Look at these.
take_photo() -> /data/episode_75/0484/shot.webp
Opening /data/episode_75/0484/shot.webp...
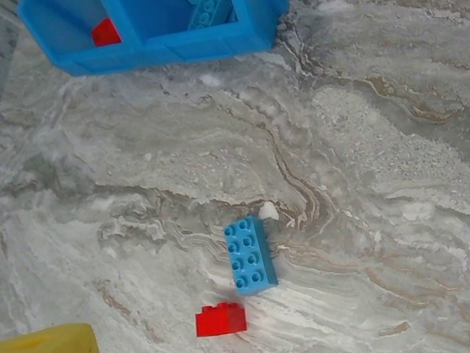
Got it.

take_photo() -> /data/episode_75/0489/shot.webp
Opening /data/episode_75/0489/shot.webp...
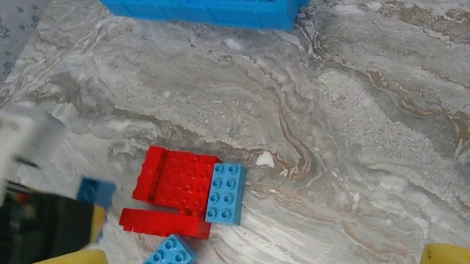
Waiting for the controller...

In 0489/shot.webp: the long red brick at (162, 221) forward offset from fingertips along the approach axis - 194 millimetres.
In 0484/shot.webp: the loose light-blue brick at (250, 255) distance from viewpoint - 338 millimetres.
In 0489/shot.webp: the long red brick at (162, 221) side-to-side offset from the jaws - 103 millimetres to the left.
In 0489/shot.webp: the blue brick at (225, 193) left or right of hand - Left.
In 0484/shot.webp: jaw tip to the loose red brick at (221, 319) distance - 249 millimetres.
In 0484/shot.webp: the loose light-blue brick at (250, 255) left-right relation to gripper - Left.
